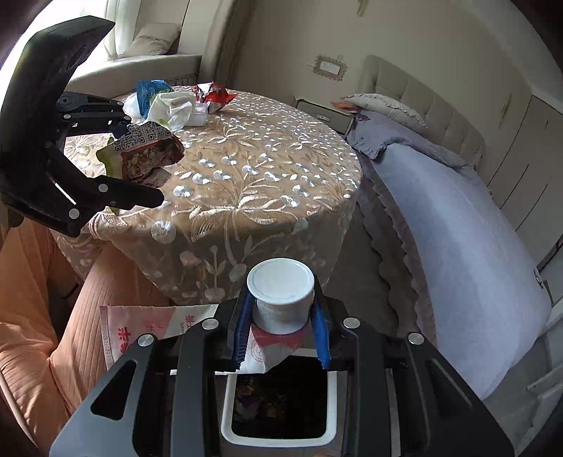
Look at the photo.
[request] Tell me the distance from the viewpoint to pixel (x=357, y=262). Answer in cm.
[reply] 100.6 centimeters
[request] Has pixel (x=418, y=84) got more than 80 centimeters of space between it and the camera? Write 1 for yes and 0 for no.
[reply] 1
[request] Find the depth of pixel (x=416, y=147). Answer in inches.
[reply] 44.4 inches
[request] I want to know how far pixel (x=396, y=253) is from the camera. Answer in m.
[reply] 0.877 meters
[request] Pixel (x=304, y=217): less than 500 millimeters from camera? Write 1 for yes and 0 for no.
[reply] 1
